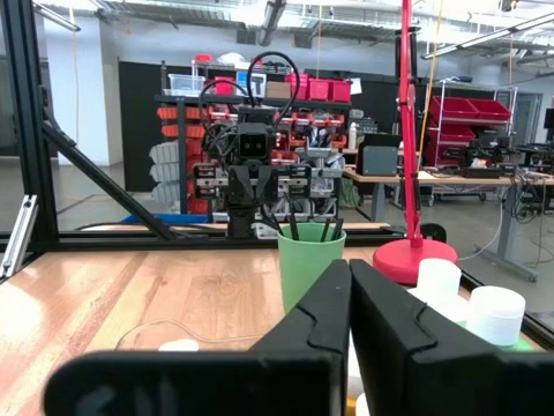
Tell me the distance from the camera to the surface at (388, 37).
~4.85 metres
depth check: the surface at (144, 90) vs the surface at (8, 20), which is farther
the surface at (144, 90)
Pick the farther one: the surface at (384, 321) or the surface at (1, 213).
the surface at (1, 213)
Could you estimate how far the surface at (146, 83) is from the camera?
~3.61 metres
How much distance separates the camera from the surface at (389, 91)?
~4.67 metres
